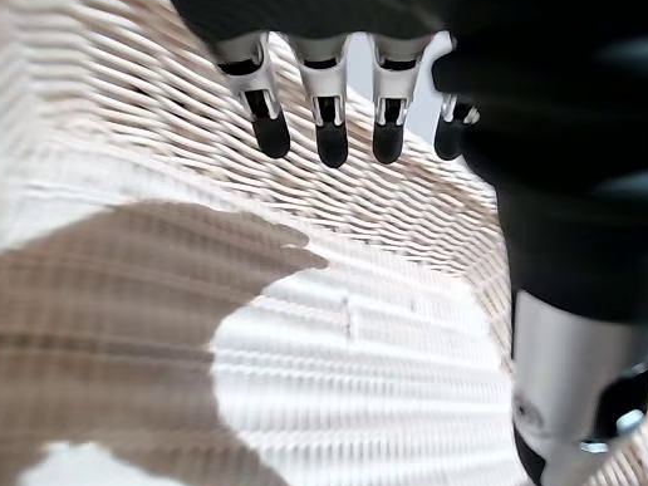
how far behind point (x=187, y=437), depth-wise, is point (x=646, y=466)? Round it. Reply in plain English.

Close to 7 centimeters.

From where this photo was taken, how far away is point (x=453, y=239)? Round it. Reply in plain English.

It's roughly 28 centimeters from the lens.

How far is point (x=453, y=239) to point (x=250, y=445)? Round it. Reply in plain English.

Straight line: 20 centimeters.

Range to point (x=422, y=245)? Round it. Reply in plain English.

28 centimeters or so.

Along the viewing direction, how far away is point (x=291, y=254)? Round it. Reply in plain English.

That's 21 centimeters.

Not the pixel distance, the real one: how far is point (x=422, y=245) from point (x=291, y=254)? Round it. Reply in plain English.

Close to 11 centimeters.

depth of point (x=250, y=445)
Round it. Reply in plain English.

The depth is 15 centimeters.

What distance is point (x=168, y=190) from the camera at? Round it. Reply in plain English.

About 19 centimeters.

